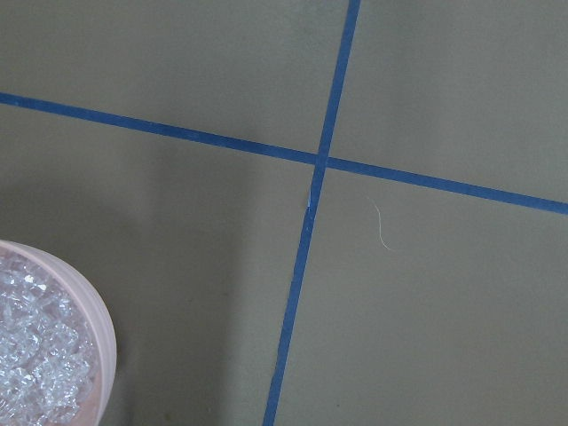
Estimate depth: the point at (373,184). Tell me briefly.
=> 38.1 cm or so.
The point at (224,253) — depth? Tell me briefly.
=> 38.4 cm or so.
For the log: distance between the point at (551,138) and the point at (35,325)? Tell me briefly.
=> 48.2 cm or so.
